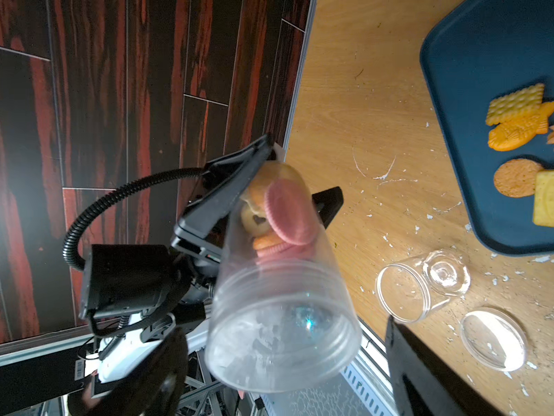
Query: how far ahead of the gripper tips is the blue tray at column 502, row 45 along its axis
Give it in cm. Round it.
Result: 27
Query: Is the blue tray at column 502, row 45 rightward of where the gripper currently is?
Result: Yes
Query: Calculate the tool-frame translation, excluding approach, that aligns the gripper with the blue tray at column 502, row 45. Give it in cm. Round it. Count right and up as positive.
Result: 26, 12
